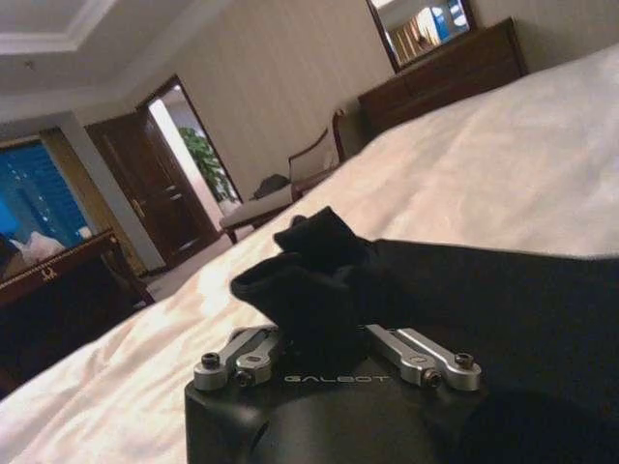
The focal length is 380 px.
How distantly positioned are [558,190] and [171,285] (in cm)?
386.9

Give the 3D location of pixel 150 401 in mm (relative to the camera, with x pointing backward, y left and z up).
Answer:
(-357, 147, -157)

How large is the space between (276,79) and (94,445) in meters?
3.843

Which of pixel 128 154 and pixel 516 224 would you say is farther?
pixel 128 154

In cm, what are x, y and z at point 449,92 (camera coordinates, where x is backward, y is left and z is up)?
(-268.1, -102.2, 102.3)

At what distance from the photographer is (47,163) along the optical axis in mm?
4194

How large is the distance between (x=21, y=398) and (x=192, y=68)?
4.275 meters

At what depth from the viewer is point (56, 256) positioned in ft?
8.745

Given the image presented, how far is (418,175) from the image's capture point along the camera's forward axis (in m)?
0.661

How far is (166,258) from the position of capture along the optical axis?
15.339 ft

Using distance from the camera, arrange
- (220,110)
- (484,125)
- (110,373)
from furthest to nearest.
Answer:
1. (220,110)
2. (484,125)
3. (110,373)

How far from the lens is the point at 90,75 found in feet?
13.281

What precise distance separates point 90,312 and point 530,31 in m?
3.889

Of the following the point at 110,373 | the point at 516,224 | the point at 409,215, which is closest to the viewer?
the point at 516,224

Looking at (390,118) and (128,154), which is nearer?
(390,118)

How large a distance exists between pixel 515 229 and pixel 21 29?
4030mm

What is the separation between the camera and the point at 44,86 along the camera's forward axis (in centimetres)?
378.0

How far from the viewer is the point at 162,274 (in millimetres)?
4665

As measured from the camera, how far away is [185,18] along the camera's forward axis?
12.497 ft

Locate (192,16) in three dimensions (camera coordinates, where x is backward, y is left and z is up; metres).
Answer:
(-3.795, 1.140, 2.218)

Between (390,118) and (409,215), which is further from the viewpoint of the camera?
(390,118)

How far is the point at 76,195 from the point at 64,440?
4695 mm

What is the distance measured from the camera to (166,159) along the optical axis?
4815mm
